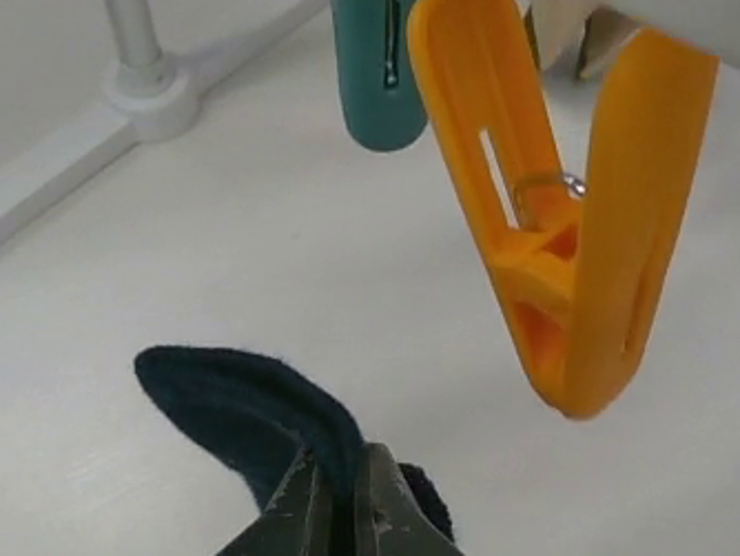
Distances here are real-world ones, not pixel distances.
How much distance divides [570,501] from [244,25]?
379 millimetres

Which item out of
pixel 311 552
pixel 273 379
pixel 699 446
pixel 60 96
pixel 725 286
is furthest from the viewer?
pixel 60 96

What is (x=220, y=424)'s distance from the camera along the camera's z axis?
178 mm

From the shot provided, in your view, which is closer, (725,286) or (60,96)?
(725,286)

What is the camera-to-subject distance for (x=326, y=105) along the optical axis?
22.75 inches

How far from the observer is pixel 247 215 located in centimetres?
52.3

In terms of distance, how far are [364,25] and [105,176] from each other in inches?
16.92

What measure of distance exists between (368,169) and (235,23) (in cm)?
14.9

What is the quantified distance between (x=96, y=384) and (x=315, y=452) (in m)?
0.35

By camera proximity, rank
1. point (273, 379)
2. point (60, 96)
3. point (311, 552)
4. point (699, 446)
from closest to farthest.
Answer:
1. point (311, 552)
2. point (273, 379)
3. point (699, 446)
4. point (60, 96)

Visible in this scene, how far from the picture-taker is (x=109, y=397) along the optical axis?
451mm

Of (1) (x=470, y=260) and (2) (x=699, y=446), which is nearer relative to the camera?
(2) (x=699, y=446)

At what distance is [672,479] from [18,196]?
39.3cm

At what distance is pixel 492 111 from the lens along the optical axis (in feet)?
0.34

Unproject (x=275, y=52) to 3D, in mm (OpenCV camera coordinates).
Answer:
(-64, -153, 605)

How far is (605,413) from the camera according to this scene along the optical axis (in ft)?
1.49

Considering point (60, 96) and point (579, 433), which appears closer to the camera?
point (579, 433)

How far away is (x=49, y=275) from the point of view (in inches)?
19.48

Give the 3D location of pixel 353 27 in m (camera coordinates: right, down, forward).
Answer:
(-0.003, -0.040, 0.141)

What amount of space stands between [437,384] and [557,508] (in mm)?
89

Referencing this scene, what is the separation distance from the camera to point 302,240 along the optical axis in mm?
514

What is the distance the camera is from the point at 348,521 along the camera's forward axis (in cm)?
11.0

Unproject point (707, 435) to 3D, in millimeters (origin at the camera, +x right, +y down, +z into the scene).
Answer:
(177, 82, 448)
